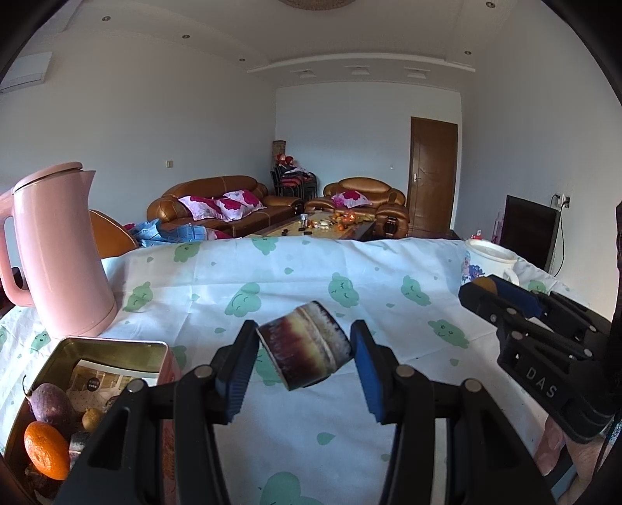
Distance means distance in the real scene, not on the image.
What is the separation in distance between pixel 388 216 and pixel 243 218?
1.943 m

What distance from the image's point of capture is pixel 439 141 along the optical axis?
10.706 feet

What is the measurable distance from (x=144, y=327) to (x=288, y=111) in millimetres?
4877

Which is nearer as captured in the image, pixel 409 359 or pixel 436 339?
pixel 409 359

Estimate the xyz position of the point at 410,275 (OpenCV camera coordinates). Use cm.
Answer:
(17.9, 1.7, 37.5)

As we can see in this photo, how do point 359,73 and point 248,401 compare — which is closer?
point 248,401

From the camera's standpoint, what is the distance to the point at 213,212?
7.357ft

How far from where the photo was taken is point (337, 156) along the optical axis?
13.094 feet

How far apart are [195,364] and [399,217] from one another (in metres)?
3.316

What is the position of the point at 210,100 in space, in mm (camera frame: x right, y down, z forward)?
(-1327, -2350, 2582)

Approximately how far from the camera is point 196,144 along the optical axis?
2.614m

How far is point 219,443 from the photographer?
0.135 metres

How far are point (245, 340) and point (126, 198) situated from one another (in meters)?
2.672

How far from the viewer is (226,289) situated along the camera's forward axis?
333 millimetres

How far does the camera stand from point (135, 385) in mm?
61

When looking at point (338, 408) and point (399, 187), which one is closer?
point (338, 408)

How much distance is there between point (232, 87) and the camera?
2850 mm
